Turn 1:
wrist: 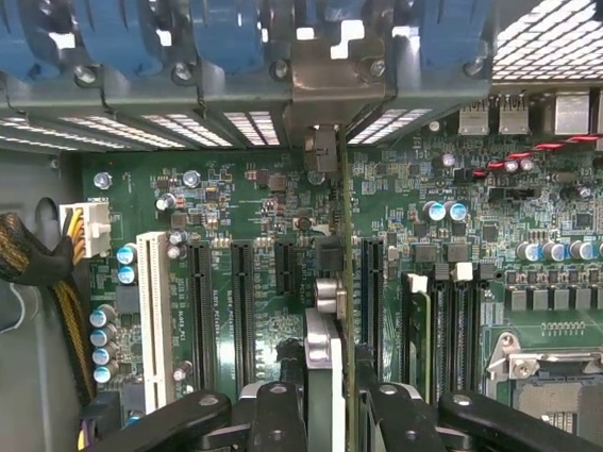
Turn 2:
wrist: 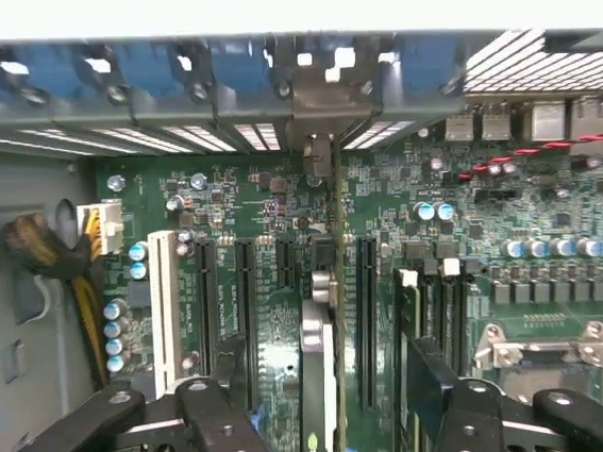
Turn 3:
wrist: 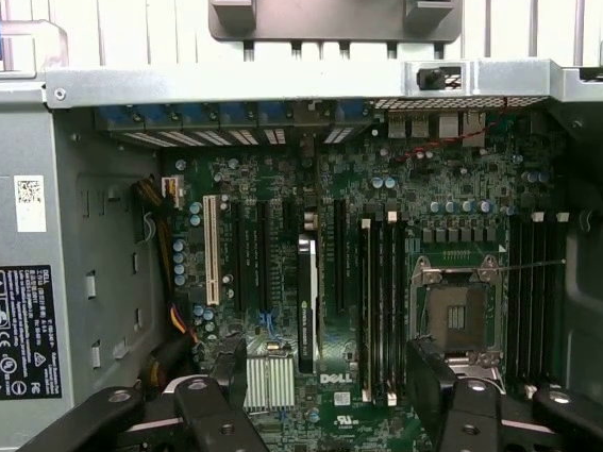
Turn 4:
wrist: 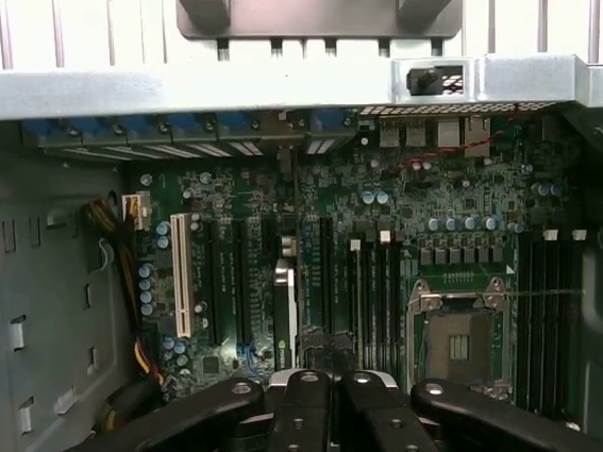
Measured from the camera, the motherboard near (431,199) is 12 inches away.
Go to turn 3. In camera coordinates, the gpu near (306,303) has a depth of 11 inches.
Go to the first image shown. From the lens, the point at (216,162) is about 8 inches away.
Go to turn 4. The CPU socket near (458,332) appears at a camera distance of 12 inches.
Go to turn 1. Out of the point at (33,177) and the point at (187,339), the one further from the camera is the point at (187,339).
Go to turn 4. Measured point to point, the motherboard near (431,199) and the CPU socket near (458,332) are 4 inches apart.
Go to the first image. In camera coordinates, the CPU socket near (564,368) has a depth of 8 inches.
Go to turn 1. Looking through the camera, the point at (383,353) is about 8 inches away.
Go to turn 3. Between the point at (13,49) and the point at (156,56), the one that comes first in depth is the point at (13,49).
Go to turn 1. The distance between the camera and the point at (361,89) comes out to 3 inches.
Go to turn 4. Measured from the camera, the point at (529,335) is 12 inches away.
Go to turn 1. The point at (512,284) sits 8 inches from the camera.
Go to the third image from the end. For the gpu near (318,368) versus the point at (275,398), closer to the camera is the gpu near (318,368).
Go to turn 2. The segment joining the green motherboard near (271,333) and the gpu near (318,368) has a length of 3 inches.
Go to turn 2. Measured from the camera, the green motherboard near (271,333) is 9 inches away.
